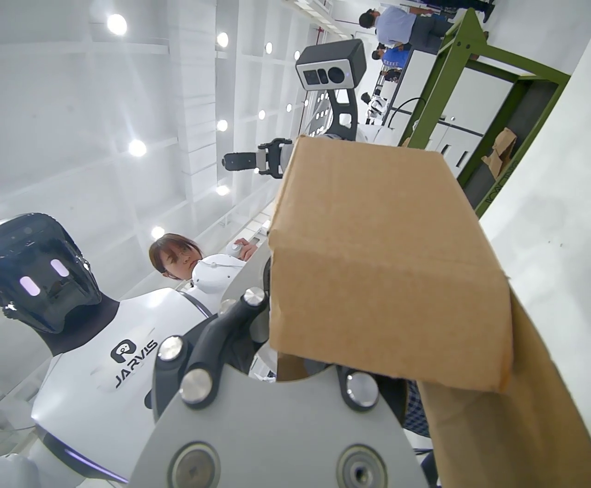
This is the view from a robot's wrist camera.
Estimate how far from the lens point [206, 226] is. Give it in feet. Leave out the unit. 16.5
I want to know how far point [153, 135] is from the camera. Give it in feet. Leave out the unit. 11.5
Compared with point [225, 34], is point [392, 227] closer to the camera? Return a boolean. true
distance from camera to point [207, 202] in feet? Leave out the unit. 15.7
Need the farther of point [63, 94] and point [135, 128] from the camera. point [135, 128]
